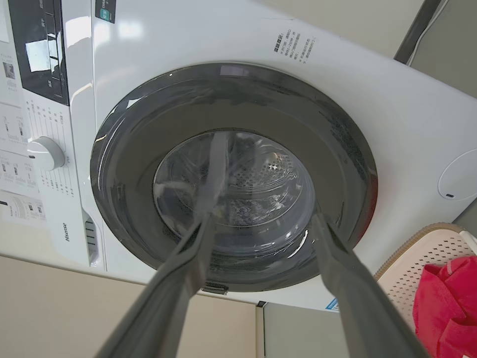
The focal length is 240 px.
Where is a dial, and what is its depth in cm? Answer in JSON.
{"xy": [46, 153], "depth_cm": 36.7}
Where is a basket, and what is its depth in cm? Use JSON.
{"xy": [439, 249], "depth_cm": 41.8}
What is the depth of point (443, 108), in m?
0.343
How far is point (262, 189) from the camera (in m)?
0.479
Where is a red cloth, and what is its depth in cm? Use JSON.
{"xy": [470, 308], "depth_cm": 37.4}
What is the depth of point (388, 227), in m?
0.477
